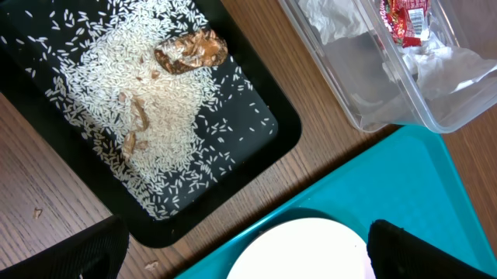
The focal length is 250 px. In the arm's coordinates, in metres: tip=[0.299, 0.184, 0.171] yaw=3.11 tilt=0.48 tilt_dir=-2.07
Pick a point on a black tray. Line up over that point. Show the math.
Black tray: at (158, 233)
Spot straight below the gripper: (210, 166)
Offset right in the picture ≈ -0.052 m
Offset up in the picture ≈ -0.062 m
Picture right, in the arm's axes = (cos(yaw), sin(yaw)) = (cos(3.11), sin(3.11)) = (-1.000, 0.032)
Picture up, in the arm's axes = (-sin(yaw), cos(yaw)) = (-0.032, -1.000)
Move = offset right × picture right + offset up × picture up = -0.052 × (-1.000, 0.032) + (-0.062) × (-0.032, -1.000) = (0.054, 0.060) m
New position = tip + move = (0.299, 0.184) + (0.054, 0.060) = (0.353, 0.244) m
Length of the move = √(0.054² + 0.060²) = 0.081 m
Lined up before the move (within 0.02 m)? 0.081 ≥ 0.02, so no
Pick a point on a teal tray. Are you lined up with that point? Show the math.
Teal tray: at (397, 185)
Spot straight below the gripper: (210, 166)
Offset right in the picture ≈ 0.235 m
Offset up in the picture ≈ -0.030 m
Picture right, in the arm's axes = (cos(yaw), sin(yaw)) = (cos(3.11), sin(3.11)) = (-1.000, 0.032)
Picture up, in the arm's axes = (-sin(yaw), cos(yaw)) = (-0.032, -1.000)
Move = offset right × picture right + offset up × picture up = 0.235 × (-1.000, 0.032) + (-0.030) × (-0.032, -1.000) = (-0.234, 0.038) m
New position = tip + move = (0.299, 0.184) + (-0.234, 0.038) = (0.065, 0.222) m
Length of the move = √((-0.234)² + 0.038²) = 0.237 m
Lined up (within 0.02 m)? 0.237 ≥ 0.02, so no
